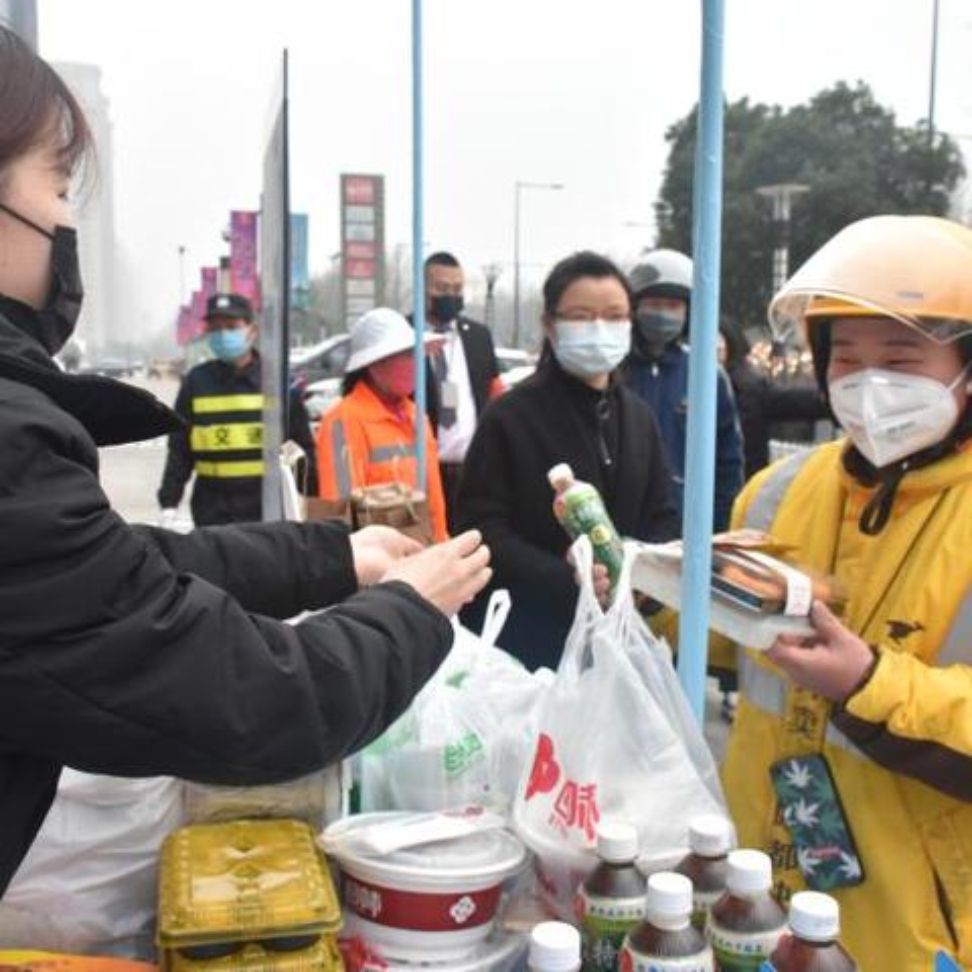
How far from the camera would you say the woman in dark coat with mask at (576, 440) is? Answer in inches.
Looks like 139.6 inches.
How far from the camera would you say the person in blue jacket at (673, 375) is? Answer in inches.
Looks like 181.3 inches.
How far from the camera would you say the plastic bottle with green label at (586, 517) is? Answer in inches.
Looks like 94.2 inches.
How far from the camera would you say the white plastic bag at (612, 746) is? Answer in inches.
Looks like 89.4 inches.
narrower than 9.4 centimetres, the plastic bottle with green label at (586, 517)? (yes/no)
yes
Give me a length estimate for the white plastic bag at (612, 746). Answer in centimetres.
around 50.3 centimetres
